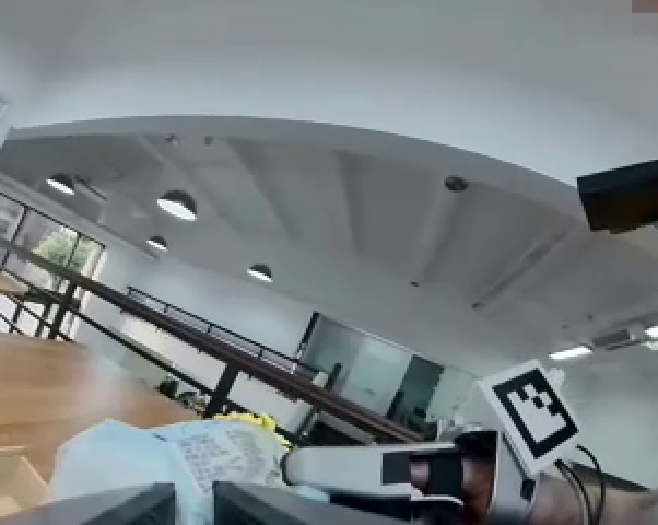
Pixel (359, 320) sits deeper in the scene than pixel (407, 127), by 5.05 meters.
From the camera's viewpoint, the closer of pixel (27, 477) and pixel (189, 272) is pixel (27, 477).
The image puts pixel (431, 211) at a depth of 4.79 meters.
